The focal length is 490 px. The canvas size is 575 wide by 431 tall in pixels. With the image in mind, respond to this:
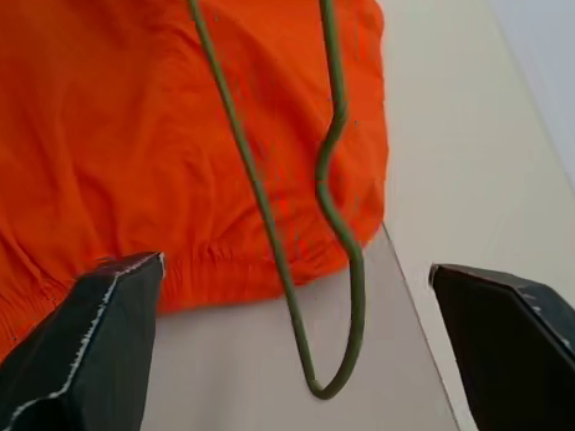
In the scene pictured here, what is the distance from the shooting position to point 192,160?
271 mm

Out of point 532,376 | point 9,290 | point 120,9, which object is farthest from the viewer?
point 120,9

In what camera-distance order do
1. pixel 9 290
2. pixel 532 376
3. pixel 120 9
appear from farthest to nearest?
pixel 120 9
pixel 9 290
pixel 532 376

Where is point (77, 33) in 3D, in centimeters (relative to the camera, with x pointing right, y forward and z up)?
(-12.1, 28.1, 10.5)

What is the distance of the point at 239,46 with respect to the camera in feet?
1.046

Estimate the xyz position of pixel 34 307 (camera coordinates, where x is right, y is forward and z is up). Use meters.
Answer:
(-0.112, 0.210, -0.041)

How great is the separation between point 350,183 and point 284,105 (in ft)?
0.215

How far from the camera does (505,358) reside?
0.244 ft

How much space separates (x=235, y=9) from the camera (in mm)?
326

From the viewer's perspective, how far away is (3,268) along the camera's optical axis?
20.9 cm

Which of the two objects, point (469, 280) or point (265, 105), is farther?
point (265, 105)

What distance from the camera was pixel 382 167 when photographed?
343 mm

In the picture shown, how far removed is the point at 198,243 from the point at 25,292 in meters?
0.085

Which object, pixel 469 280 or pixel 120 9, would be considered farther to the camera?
pixel 120 9

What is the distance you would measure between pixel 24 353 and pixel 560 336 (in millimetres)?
70

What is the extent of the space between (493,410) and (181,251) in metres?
0.195

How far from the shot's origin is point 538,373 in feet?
0.220

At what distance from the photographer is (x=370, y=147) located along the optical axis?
339 mm

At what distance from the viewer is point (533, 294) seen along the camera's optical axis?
74 millimetres

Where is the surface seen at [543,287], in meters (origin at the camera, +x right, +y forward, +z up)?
(0.039, 0.076, -0.011)

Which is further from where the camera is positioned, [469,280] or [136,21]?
[136,21]

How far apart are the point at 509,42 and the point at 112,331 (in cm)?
56.8

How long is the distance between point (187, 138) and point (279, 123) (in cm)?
6.5
